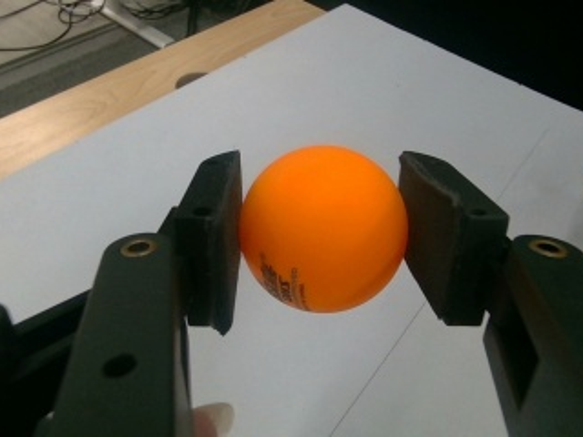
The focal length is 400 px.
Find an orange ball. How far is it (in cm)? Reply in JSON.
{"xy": [323, 223], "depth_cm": 9.6}
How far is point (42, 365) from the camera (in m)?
0.066
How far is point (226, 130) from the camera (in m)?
0.361
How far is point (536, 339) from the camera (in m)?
0.063
